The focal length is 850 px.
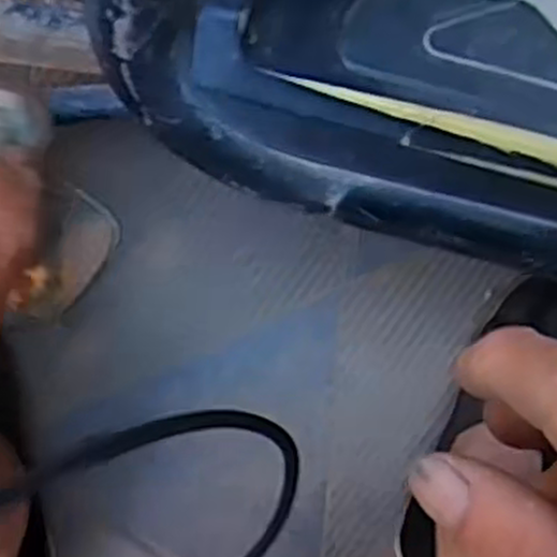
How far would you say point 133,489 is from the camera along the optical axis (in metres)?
0.63

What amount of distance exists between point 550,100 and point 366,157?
74mm

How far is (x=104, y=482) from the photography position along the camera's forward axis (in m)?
0.63

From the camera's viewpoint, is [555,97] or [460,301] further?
[460,301]

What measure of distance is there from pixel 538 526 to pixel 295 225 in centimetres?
48.6

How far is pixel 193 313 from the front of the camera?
24.97 inches

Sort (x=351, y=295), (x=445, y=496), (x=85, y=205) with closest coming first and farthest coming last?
(x=445, y=496)
(x=85, y=205)
(x=351, y=295)

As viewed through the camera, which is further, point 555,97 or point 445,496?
point 555,97

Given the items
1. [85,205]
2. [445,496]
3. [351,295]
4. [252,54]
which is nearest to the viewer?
[445,496]

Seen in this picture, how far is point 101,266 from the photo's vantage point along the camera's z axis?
24.21 inches

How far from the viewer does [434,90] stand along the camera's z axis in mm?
334

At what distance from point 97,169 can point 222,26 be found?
31.4 cm

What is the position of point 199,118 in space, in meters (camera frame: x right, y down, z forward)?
(-0.032, -0.064, 0.345)

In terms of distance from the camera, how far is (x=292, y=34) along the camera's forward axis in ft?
1.06

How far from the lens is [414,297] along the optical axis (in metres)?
0.67

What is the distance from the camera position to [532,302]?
635 millimetres

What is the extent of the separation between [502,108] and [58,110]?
28.5 centimetres

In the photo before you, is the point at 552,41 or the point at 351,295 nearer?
the point at 552,41

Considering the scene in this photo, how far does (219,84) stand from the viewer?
12.81 inches

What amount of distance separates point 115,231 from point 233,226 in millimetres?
85

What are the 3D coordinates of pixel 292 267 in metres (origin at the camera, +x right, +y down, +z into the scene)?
(0.011, -0.008, 0.647)

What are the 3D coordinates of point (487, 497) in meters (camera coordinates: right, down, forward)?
(0.042, 0.044, 0.169)

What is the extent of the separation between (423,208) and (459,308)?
30.7 cm
